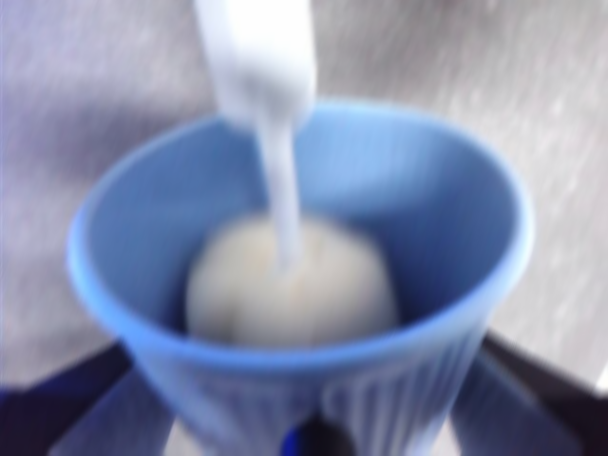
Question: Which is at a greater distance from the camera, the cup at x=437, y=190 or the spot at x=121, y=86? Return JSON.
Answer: {"result": "spot at x=121, y=86"}

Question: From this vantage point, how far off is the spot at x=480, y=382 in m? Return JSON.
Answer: {"result_m": 0.086}

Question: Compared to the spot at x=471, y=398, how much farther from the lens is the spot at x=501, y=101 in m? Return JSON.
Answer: {"result_m": 0.155}

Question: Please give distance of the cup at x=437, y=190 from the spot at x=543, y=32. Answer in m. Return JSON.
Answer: {"result_m": 0.203}

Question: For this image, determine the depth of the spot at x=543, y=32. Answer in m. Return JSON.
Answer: {"result_m": 0.242}

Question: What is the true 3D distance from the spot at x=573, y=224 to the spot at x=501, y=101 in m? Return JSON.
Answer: {"result_m": 0.198}

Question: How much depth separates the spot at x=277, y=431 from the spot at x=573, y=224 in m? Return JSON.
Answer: {"result_m": 0.319}

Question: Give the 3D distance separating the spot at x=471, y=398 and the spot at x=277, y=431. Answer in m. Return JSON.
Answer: {"result_m": 0.047}

